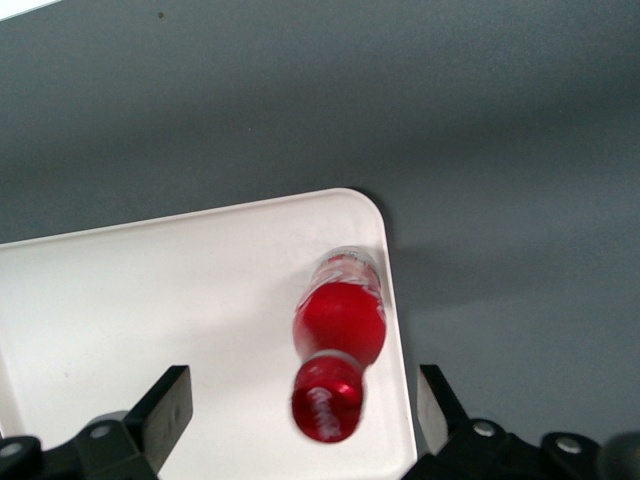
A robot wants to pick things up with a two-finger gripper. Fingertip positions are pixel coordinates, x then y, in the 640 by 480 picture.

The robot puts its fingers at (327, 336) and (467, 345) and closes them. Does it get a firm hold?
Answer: No

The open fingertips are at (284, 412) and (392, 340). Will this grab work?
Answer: Yes

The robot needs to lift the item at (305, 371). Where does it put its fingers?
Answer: [[273, 362], [387, 377]]

